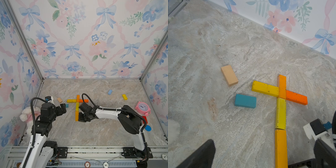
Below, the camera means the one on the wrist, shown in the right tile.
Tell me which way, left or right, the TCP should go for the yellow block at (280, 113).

Right.

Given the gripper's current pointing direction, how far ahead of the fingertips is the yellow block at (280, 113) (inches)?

7.2 in.

